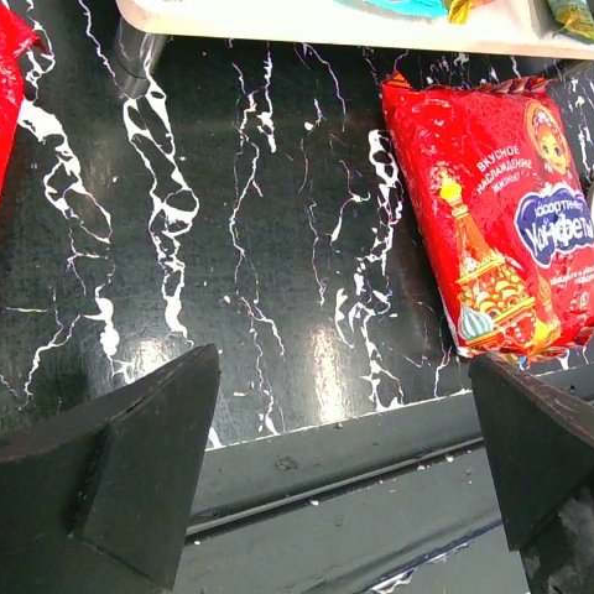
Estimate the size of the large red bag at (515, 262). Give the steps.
Real size ≈ 20.9 cm
Edges: (464, 91), (544, 355)
Apparent size = sqrt((544 - 464)^2 + (355 - 91)^2) = 276 px
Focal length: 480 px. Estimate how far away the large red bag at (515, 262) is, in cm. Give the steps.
Distance = focal length * real size / apparent size = 480 * 20.9 / 276 = 36.3 cm
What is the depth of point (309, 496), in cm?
28.9
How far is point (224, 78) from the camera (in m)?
0.29
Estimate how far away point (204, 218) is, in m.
0.28
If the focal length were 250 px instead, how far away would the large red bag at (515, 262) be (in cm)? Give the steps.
Distance = focal length * real size / apparent size = 250 * 20.9 / 276 = 18.9 cm
